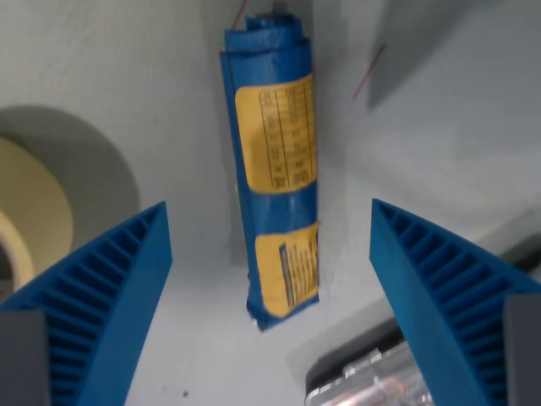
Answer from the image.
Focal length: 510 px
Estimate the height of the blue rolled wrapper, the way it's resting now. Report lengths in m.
0.033 metres
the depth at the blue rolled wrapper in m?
0.205 metres
